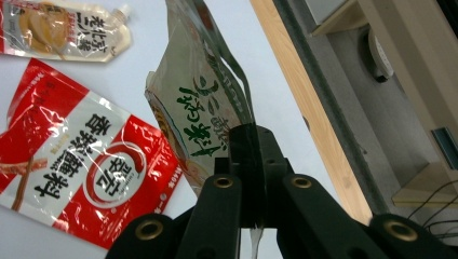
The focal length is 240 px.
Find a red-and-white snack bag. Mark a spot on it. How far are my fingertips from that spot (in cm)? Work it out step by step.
Where the fingertips would meet: pixel (247, 142), depth ≈ 11.2 cm
Red-and-white snack bag: pixel (91, 171), depth ≈ 28.2 cm
Forward = object depth - fingertip depth = 28.2 - 11.2 = 17.0 cm
Right of the fingertips ≈ -17.5 cm
Down from the fingertips ≈ 4.4 cm
Straight-line distance = √(forward² + right² + down²) = √(17.0² + (-17.5)² + 4.4²) = 24.8 cm
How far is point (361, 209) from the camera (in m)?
0.48
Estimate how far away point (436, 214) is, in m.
1.31
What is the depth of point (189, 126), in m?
0.16
